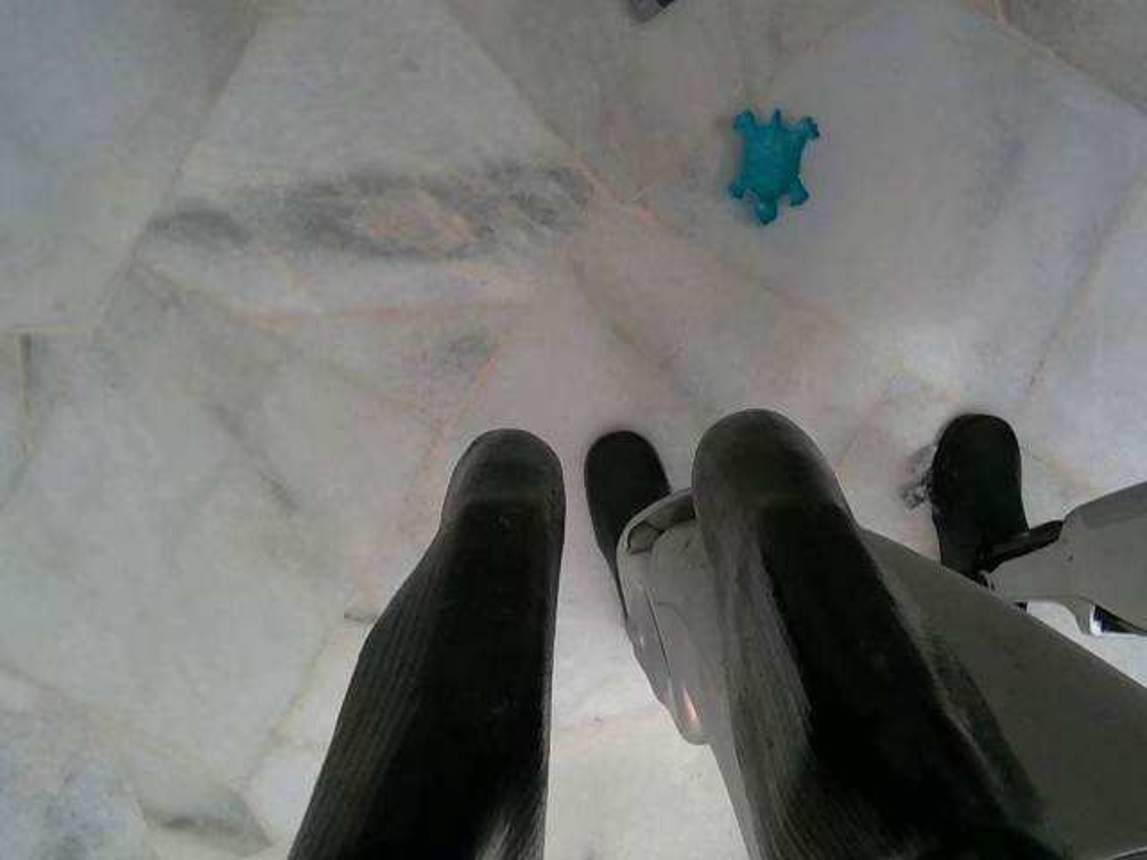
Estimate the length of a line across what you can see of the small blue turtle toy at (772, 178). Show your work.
Real span ≈ 8.6 cm
Edge pixels: (770, 221), (776, 112)
Apparent span = √((776 - 770)² + (221 - 112)²) = 109 px
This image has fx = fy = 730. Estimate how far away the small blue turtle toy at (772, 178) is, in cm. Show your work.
Depth = focal length · real span / apparent span = 730 · 8.6 / 109 = 57.6 cm
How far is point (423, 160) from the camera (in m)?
0.61
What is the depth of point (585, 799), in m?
0.64
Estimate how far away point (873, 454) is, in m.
0.62
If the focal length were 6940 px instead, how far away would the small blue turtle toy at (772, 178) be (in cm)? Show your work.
Depth = focal length · real span / apparent span = 6940 · 8.6 / 109 = 547.6 cm
